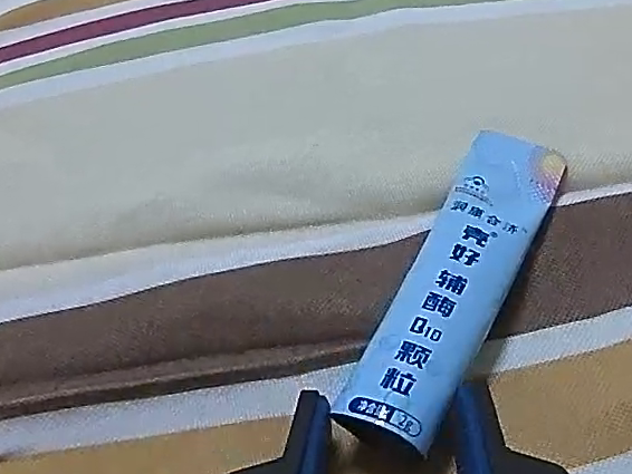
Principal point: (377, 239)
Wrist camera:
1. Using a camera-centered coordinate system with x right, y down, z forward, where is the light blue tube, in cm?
(0.1, 2.7, 11.9)
